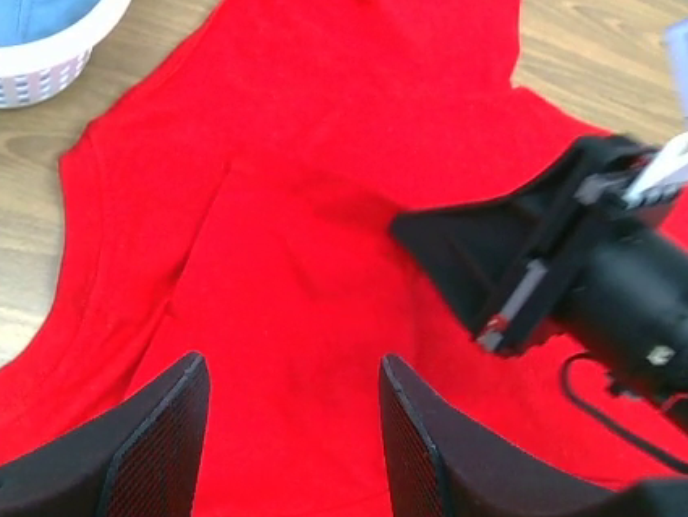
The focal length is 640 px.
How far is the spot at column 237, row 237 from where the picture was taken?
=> 36.5 cm.
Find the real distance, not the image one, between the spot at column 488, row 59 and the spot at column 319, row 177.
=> 17.5 cm.
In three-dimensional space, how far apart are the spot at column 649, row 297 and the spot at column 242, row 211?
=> 22.2 cm.
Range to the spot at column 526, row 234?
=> 28.3 cm.
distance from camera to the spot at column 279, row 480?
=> 34.0 cm.
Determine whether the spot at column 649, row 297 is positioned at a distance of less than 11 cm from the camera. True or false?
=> False.
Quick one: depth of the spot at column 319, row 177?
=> 40.0 cm.
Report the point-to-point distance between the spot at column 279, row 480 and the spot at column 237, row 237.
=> 13.8 cm.
